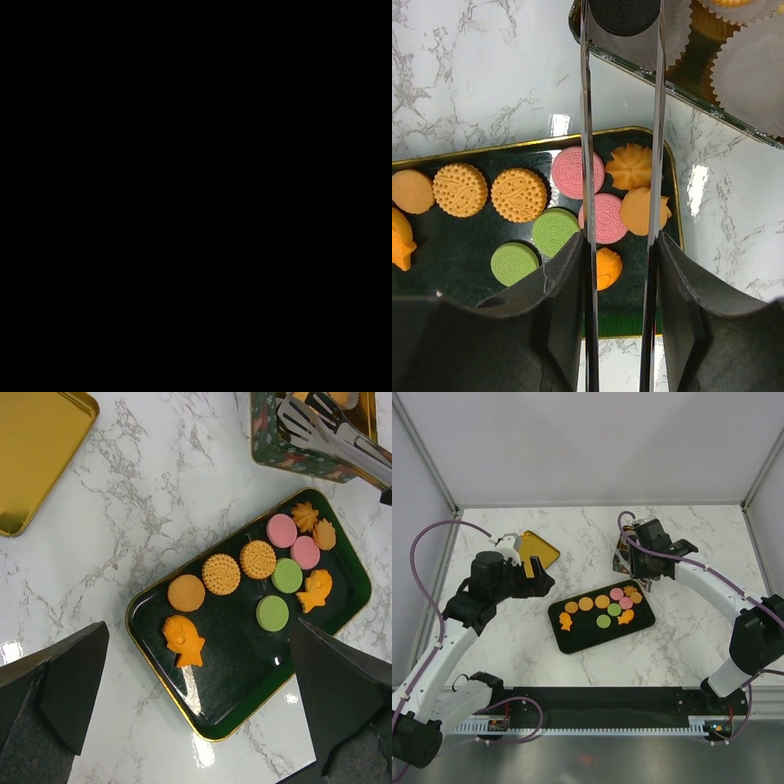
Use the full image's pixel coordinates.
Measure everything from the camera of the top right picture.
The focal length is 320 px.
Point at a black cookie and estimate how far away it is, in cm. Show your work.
Pixel: (625, 15)
Endpoints: (594, 18), (657, 18)
Apparent size = 657 - 594 = 63 px
True size ≈ 3.8 cm
Depth = focal length * true size / apparent size = 320 * 3.8 / 63 = 19.3 cm
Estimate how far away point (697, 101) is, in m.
0.204
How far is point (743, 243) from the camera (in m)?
0.274
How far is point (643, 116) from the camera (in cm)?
25.8
